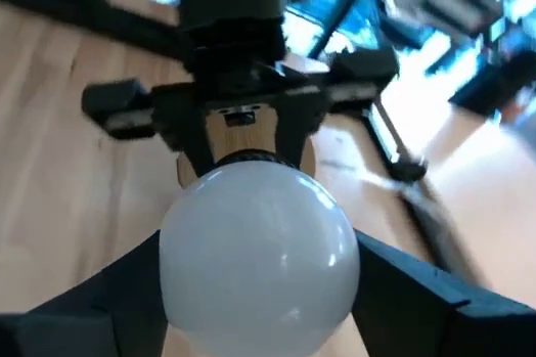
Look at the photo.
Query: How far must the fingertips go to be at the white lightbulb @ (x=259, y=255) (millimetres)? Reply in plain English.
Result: The separation between the fingertips and the white lightbulb @ (x=259, y=255) measures 28 millimetres.
